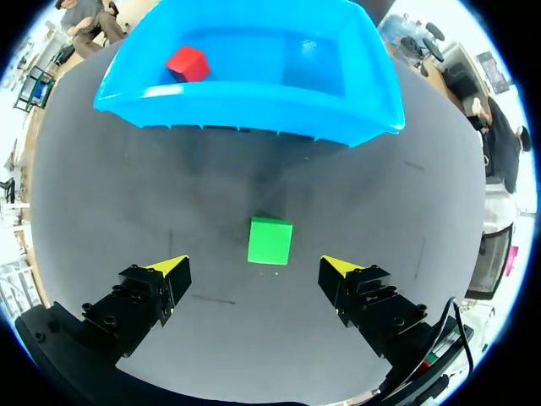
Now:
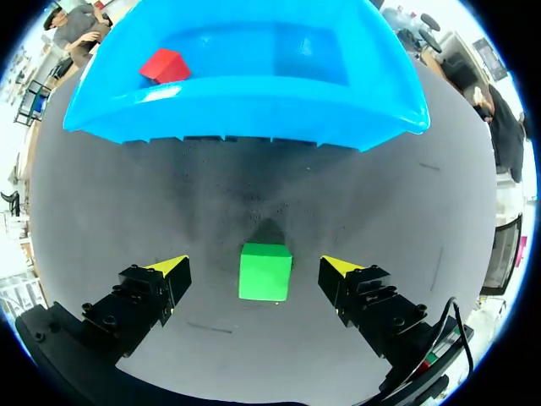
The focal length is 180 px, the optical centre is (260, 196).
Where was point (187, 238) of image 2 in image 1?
[200, 213]
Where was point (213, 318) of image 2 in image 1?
[218, 288]
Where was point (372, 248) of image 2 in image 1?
[358, 229]
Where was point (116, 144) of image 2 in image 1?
[136, 128]
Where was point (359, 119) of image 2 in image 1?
[348, 121]
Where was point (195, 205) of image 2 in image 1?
[210, 184]
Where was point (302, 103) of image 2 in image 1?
[306, 107]
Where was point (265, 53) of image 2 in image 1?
[275, 58]
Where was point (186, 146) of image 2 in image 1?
[204, 134]
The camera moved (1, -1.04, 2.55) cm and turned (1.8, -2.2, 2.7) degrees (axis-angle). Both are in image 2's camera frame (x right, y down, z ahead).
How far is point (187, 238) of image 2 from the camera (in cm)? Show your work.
Same point in image 1: (200, 213)
Lens distortion: too large to triangulate
Depth by eye ≈ 12.5 cm
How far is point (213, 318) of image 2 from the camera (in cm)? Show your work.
Same point in image 1: (218, 288)
Lens distortion: too large to triangulate
Depth by eye ≈ 12.3 cm
